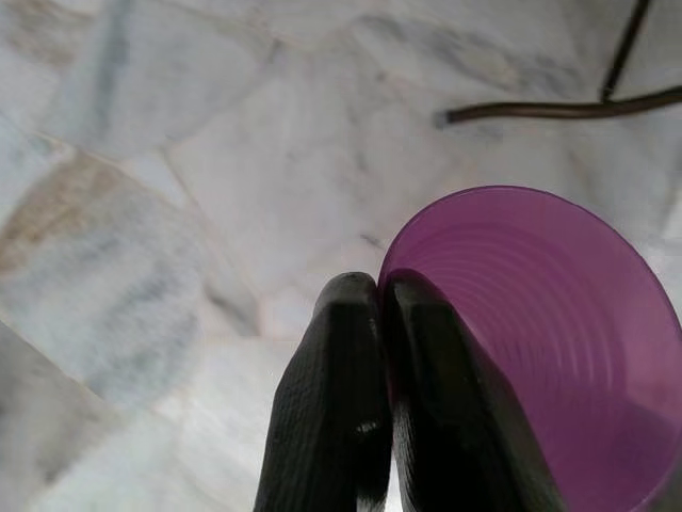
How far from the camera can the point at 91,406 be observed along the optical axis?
69.9 cm

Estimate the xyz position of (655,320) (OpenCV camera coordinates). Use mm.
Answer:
(80, 17, 112)

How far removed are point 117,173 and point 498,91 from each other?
689 millimetres

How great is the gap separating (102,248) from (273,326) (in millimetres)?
328

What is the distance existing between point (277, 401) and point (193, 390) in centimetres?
68.4

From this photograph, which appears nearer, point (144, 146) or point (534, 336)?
point (534, 336)

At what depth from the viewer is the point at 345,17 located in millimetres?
789

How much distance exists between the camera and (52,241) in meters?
0.754

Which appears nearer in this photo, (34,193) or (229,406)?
(229,406)

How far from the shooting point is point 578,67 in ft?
2.518

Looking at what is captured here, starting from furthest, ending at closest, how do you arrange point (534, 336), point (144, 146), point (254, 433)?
point (144, 146), point (254, 433), point (534, 336)

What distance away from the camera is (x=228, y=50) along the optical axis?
0.797 m

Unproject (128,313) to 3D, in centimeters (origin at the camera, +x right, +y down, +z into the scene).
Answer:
(-35.6, 9.6, 71.0)

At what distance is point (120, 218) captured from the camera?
0.749m

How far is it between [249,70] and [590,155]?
616 millimetres

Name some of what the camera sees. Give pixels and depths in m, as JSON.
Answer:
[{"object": "purple plastic cup", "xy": [533, 341], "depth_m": 0.131}]

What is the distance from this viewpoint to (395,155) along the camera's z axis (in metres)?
0.738

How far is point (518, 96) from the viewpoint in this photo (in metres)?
0.762
